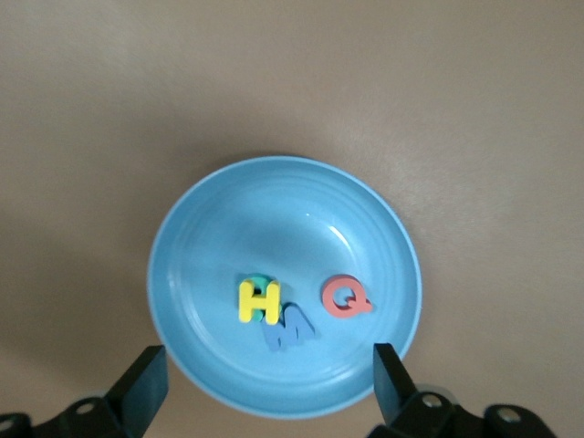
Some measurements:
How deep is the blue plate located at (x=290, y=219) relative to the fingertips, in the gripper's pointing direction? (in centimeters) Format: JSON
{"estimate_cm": 10.7}

